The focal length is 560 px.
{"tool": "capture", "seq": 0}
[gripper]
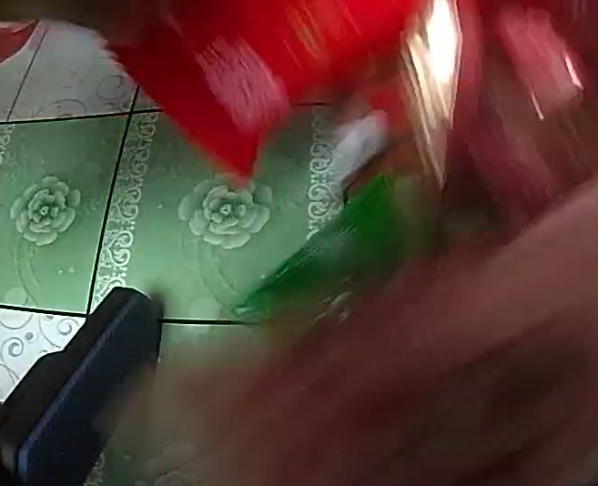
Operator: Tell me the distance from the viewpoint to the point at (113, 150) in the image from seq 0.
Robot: Looks like 145 mm.
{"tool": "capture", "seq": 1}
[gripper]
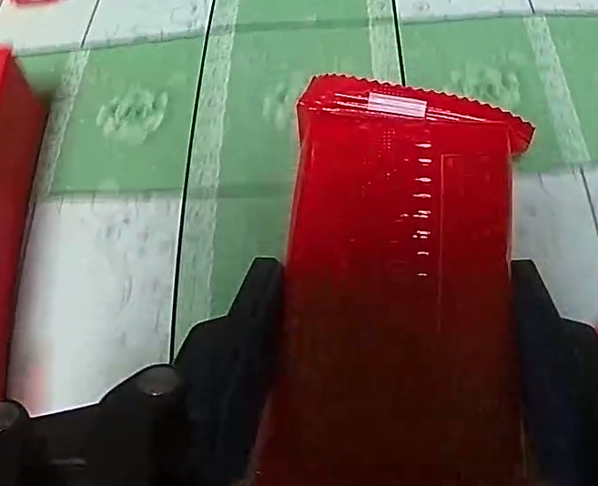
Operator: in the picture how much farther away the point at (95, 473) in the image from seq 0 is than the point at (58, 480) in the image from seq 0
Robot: I'd say 31 mm.
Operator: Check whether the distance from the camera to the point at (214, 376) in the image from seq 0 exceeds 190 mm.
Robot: No.
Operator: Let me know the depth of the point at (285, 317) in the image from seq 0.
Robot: Depth: 118 mm.
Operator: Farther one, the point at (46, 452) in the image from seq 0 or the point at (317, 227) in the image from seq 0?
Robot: It would be the point at (317, 227) in the image from seq 0.
